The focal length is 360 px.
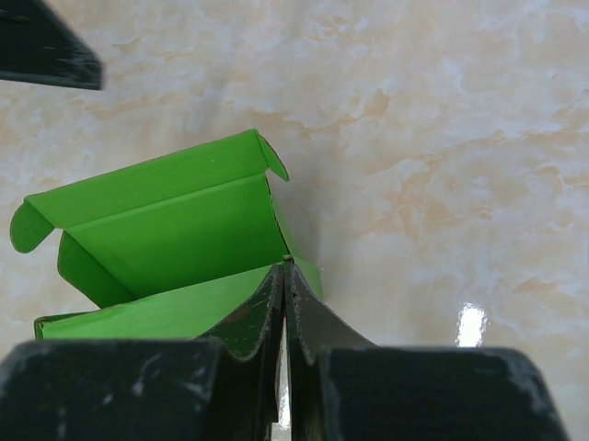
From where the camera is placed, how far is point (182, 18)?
0.294m

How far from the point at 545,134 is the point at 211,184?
0.203 metres

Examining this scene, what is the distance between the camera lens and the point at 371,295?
22.1 cm

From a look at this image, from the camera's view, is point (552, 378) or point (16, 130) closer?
point (552, 378)

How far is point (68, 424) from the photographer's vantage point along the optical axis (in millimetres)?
30

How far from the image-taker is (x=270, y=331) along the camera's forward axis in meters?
0.083

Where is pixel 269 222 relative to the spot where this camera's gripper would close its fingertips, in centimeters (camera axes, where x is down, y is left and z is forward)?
(-2.1, 1.0, 5.0)

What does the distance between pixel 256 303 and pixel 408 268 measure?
144 mm

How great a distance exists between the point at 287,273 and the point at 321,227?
0.108 m

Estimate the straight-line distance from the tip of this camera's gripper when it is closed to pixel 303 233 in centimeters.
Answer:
9.0

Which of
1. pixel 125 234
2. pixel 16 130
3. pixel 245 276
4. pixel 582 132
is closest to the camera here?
pixel 245 276

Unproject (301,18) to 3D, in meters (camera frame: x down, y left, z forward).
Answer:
(-0.155, -0.005, 0.271)

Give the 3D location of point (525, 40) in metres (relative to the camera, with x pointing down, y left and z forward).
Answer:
(-0.120, -0.152, 0.234)

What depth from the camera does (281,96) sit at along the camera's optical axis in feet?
0.857

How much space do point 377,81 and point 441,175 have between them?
7.9cm

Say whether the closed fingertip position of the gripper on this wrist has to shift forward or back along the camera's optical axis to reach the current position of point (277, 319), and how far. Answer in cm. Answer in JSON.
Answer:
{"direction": "back", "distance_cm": 5.6}

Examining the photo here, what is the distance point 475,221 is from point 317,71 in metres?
0.150

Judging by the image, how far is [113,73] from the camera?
11.67 inches

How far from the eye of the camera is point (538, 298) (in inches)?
7.97

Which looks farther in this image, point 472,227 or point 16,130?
point 16,130

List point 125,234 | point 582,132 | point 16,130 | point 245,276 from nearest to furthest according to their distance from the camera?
point 245,276 → point 125,234 → point 582,132 → point 16,130

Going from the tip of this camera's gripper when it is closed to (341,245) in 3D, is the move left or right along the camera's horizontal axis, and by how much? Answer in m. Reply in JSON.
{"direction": "right", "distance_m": 0.034}

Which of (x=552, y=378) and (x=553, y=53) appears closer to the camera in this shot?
(x=552, y=378)

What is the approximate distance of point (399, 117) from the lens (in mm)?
240

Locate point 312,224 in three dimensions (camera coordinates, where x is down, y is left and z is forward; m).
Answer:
(0.001, -0.012, 0.237)

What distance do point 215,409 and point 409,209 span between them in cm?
21.3

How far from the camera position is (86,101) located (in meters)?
0.296
